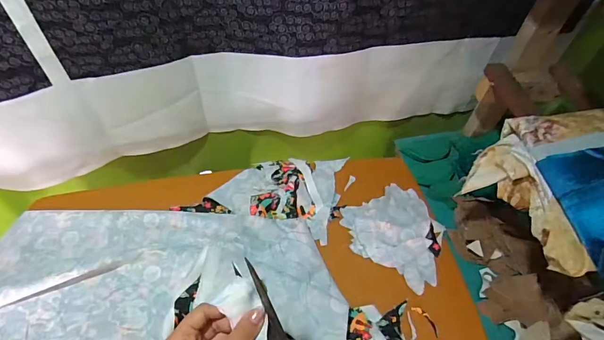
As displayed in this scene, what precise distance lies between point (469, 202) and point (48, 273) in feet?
2.64

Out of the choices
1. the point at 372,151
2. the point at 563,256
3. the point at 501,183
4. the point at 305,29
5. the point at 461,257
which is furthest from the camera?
the point at 372,151

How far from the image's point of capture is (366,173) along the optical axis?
0.78 metres

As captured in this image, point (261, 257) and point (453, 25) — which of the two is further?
point (453, 25)

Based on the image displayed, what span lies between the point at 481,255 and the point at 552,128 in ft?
1.00

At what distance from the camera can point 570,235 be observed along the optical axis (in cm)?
51.7

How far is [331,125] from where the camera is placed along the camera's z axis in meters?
0.90

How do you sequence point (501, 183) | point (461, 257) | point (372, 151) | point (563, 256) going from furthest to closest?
point (372, 151) → point (461, 257) → point (501, 183) → point (563, 256)

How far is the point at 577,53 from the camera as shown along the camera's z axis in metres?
0.90

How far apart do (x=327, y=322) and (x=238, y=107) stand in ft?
1.72

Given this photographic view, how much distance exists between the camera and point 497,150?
24.56 inches

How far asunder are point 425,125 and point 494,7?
35.8cm

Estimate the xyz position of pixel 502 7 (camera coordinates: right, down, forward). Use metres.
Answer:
(0.409, -0.331, 0.759)

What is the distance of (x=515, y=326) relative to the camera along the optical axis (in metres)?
0.69

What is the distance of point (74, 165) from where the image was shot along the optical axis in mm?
823

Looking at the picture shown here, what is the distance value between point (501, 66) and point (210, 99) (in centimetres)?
62.1

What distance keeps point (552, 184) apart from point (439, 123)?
0.53 meters

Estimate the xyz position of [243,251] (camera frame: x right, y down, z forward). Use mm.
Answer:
(-98, 138, 627)

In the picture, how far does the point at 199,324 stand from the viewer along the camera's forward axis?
0.33 meters

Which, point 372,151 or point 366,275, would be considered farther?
point 372,151

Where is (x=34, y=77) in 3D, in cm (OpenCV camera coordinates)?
(-46.4, -16.0, 64.6)

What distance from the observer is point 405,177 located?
785 millimetres

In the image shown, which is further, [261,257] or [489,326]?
[489,326]
